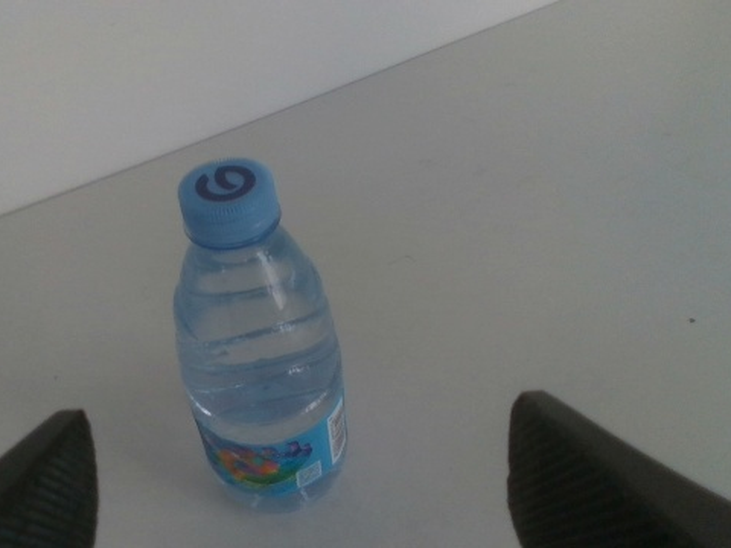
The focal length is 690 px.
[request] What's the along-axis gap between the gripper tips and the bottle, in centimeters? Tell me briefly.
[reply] Looks like 12.6 cm.
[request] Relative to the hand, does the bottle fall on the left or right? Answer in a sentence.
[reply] I'd say left.
